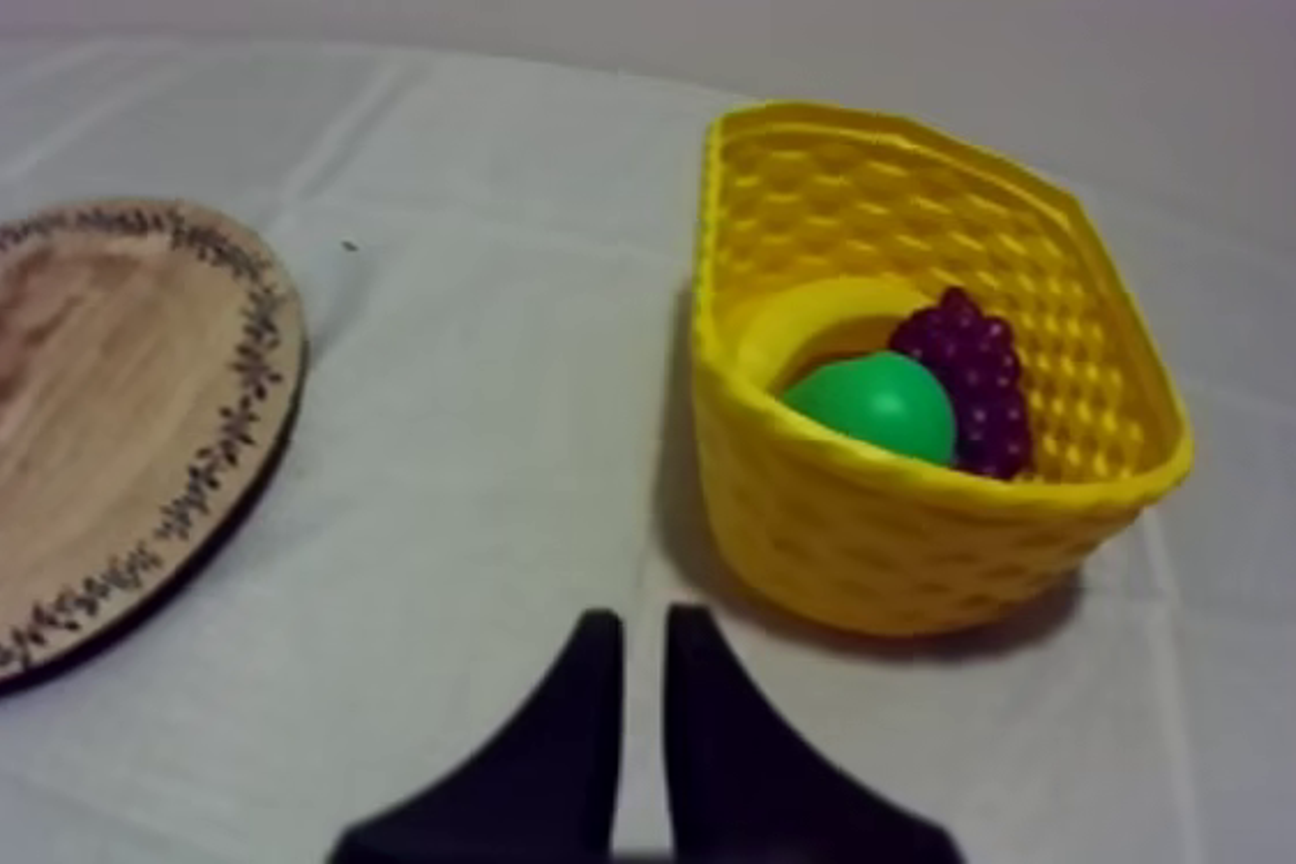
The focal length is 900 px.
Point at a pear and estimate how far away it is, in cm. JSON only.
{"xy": [872, 404], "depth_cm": 32.3}
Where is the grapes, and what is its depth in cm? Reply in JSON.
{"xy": [978, 367], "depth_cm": 36.0}
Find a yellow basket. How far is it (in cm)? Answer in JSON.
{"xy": [898, 547], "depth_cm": 25.8}
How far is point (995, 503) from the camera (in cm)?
23.4
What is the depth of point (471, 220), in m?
0.46
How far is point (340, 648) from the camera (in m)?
0.28
